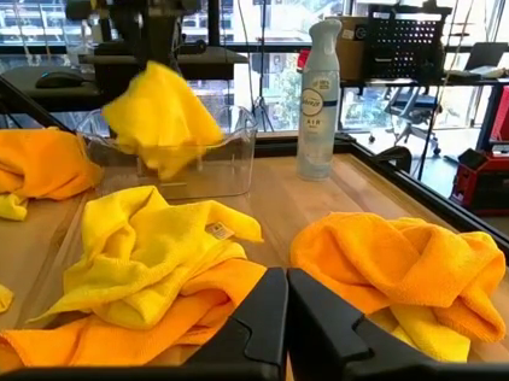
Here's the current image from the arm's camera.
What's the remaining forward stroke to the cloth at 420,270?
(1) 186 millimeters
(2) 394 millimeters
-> 1
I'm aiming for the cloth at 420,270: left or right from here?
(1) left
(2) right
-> 2
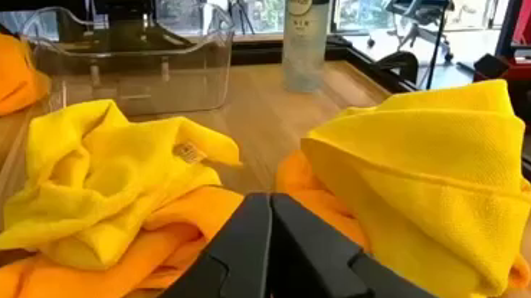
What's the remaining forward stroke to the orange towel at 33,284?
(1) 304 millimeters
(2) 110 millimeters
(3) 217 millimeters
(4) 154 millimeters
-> 4
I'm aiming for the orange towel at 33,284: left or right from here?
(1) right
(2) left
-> 2
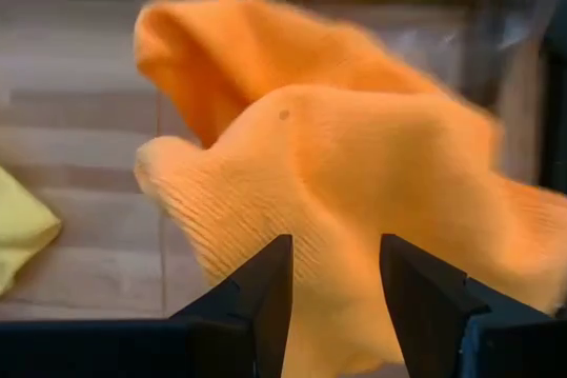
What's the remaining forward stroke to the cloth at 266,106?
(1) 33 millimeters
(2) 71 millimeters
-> 1
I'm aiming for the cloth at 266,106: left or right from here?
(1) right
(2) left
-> 2
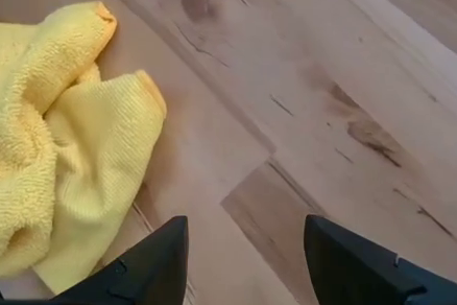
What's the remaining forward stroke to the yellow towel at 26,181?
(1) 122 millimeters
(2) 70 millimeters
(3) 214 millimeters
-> 2
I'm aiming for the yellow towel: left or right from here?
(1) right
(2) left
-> 2
